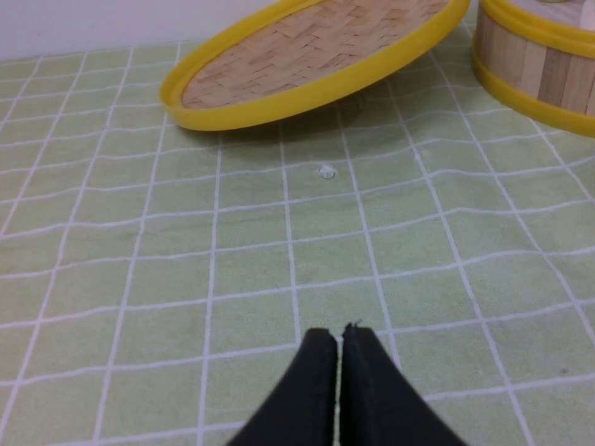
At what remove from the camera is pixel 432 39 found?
363mm

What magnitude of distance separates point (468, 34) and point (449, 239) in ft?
0.950

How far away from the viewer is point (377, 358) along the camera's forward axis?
98 mm

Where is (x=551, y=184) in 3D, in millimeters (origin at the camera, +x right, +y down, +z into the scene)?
(165, -25, 357)

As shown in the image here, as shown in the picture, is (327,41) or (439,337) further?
(327,41)

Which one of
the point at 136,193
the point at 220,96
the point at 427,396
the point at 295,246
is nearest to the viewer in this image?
the point at 427,396

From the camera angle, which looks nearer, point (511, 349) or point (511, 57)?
point (511, 349)

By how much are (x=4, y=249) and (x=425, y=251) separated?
26.6cm

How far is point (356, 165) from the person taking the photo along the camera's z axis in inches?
15.61

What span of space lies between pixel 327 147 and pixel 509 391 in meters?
0.226

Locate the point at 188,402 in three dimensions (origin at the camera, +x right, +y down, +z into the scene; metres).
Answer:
(-0.052, 0.085, 0.268)

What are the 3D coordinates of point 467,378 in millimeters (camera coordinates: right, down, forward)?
(80, 73, 259)

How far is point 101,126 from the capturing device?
1.565 feet

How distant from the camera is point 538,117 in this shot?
1.342 feet

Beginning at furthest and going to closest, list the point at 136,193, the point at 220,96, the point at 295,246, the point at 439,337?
1. the point at 220,96
2. the point at 136,193
3. the point at 295,246
4. the point at 439,337

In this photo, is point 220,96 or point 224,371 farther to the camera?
point 220,96

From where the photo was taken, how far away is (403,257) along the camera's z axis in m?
0.322

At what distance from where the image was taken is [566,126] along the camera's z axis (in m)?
0.396

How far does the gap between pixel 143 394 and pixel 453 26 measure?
0.298 metres

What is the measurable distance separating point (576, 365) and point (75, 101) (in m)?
0.453

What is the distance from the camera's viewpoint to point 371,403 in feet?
0.273

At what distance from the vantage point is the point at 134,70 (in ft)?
1.809

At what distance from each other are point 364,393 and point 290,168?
0.323 meters
